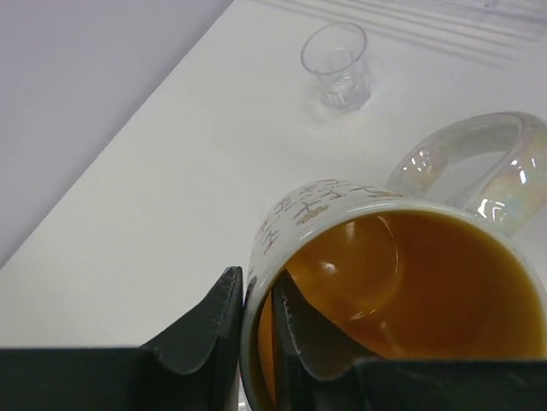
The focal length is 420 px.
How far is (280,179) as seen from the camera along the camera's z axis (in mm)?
447

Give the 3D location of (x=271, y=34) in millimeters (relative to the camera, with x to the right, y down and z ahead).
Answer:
(-3, -222, 552)

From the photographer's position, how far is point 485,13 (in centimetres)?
44.0

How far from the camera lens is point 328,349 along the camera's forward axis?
0.076 metres

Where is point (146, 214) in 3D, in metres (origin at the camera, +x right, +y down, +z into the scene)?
(-0.155, 0.011, 0.498)

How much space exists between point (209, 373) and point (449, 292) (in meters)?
0.122

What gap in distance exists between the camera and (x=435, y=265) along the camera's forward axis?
6.45 inches

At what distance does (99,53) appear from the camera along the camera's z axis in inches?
20.51

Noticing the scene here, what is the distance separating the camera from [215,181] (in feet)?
1.573

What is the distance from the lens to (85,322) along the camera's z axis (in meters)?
0.462

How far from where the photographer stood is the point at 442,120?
406 millimetres

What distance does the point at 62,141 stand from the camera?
0.542 meters

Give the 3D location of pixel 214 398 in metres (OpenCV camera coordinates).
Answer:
(-0.010, 0.031, 0.065)

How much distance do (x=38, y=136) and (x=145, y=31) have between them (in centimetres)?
19.5

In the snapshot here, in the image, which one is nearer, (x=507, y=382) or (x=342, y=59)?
(x=507, y=382)

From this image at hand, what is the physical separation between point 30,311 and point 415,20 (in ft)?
1.880

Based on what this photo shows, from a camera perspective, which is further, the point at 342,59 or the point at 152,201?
the point at 152,201

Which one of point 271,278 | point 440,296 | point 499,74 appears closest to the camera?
point 271,278

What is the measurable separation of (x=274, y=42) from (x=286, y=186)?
21.8cm

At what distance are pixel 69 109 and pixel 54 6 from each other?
120 millimetres

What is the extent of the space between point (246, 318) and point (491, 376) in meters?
0.088

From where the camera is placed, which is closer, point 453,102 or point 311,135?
point 453,102

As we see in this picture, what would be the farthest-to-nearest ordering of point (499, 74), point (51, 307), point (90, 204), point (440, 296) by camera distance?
point (90, 204) → point (51, 307) → point (499, 74) → point (440, 296)
